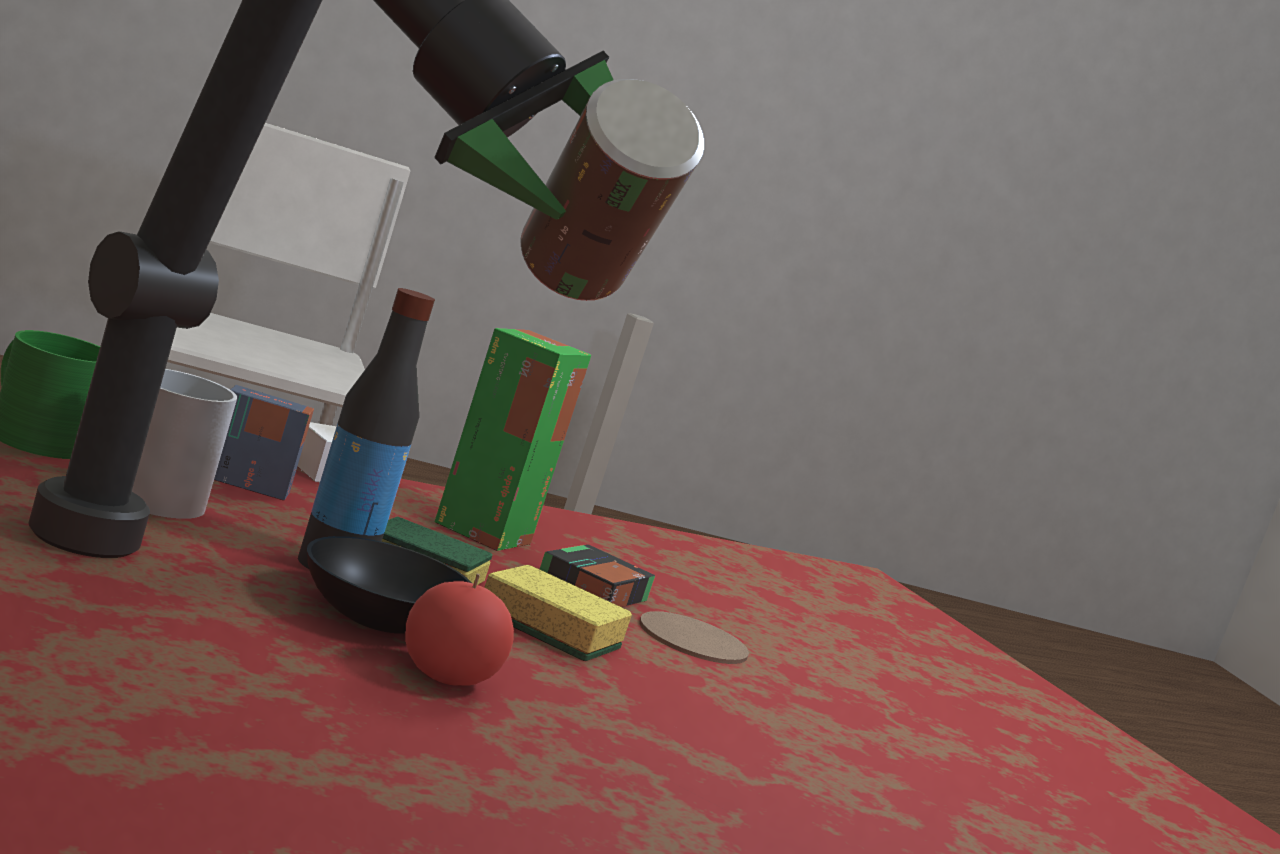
Please tell me the depth of the sponge at [560, 612] as seen from the camera. I need it in centimeters.
127 cm.
Distance of the coaster at [694, 637] relative to the sponge at [560, 612] in centimeters?
18 cm.
How far does the mug at [44, 391] lie from the point of view of this shot in centimeters?
131 cm.
Range to the surface at [415, 69] in centimeters?
89 cm.
The coaster at [694, 637] is how far from the camera in centimeters?
141 cm.
